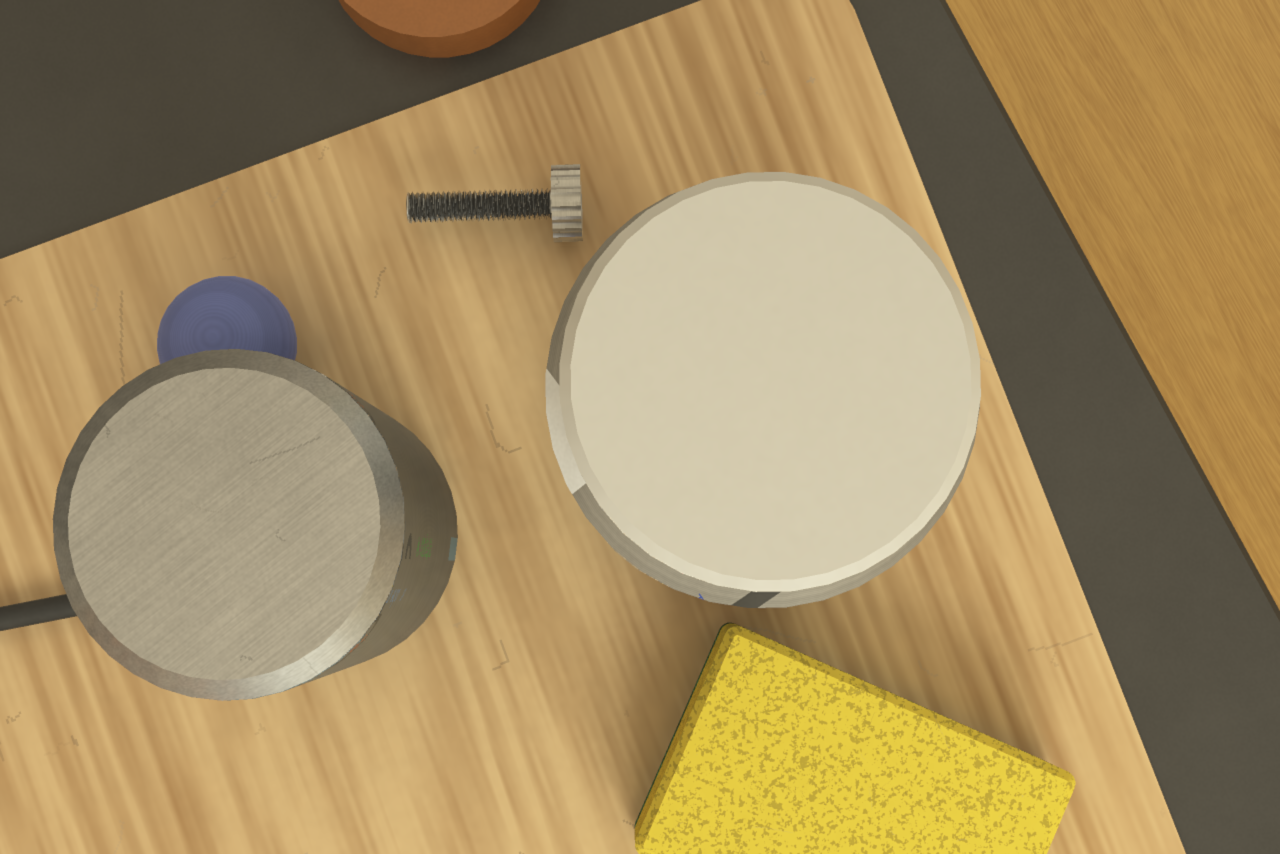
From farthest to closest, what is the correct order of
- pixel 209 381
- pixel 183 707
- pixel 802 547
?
pixel 183 707
pixel 209 381
pixel 802 547

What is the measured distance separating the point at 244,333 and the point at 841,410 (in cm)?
17.7

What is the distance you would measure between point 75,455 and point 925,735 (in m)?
0.202

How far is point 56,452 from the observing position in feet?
1.574

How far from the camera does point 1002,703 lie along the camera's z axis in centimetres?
47.7

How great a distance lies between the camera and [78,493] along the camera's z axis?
0.357 meters

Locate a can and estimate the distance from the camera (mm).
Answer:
[249, 526], 357 mm

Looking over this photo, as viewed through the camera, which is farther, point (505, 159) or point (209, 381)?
point (505, 159)

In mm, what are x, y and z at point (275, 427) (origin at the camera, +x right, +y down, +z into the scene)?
(-68, 0, 358)

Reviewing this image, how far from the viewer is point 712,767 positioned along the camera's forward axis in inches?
17.44

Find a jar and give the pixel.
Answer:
[763,389]

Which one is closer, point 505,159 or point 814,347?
point 814,347

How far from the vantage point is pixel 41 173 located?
486 millimetres

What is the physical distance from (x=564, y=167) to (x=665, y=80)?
0.038 metres

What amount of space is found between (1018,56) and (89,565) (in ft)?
3.773

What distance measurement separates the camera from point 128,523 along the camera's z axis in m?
0.357

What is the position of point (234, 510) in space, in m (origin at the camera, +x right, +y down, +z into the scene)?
(-0.075, 0.016, 0.357)

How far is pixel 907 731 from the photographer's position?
1.456 ft

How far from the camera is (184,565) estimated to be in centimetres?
35.6
